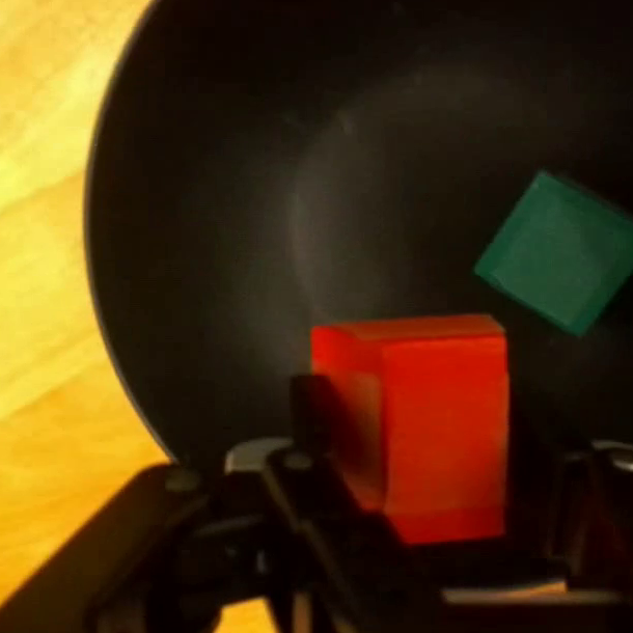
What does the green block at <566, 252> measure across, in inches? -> Approx. 1.3 inches.
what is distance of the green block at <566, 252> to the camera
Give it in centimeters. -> Approx. 19.6 centimeters.
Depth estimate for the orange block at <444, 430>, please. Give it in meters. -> Approx. 0.139 meters.
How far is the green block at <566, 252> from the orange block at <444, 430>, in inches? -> Approx. 3.3 inches.
